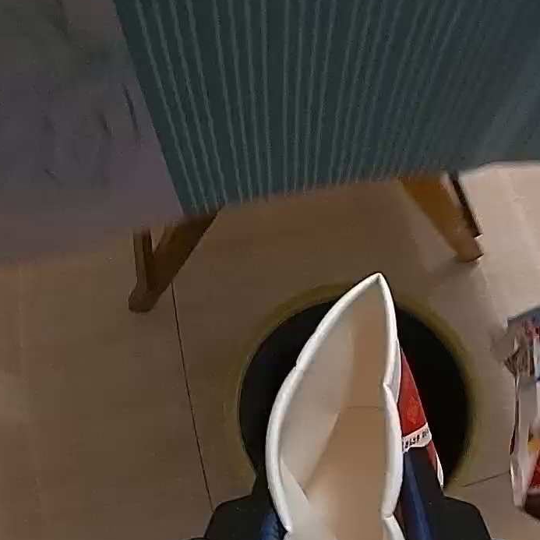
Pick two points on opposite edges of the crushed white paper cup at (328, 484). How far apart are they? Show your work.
Real span ≈ 2.6 cm
Edge pixels: (268, 488), (402, 481)
Apparent span = sqrt((402 - 268)^2 + (488 - 481)^2) = 134 px
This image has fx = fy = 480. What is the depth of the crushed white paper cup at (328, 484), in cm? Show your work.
Distance = focal length * real span / apparent span = 480 * 2.6 / 134 = 9.3 cm
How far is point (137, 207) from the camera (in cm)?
15.3
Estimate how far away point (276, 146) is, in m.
0.14
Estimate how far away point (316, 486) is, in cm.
9.6
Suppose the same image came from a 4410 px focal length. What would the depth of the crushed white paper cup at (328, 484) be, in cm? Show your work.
Distance = focal length * real span / apparent span = 4410 * 2.6 / 134 = 85.6 cm
